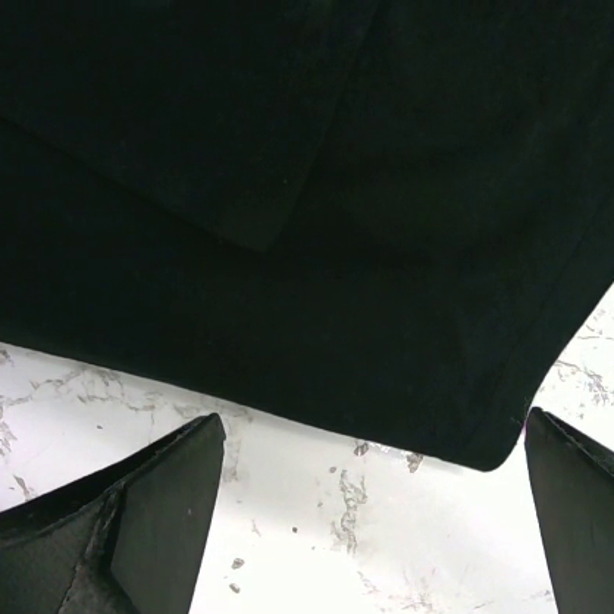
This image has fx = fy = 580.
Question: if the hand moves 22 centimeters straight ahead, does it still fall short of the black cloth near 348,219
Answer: No

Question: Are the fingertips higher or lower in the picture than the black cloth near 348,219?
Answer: Lower

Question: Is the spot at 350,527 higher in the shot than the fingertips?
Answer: No

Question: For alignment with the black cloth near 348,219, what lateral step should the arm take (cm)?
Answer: 0.9 centimeters to the left

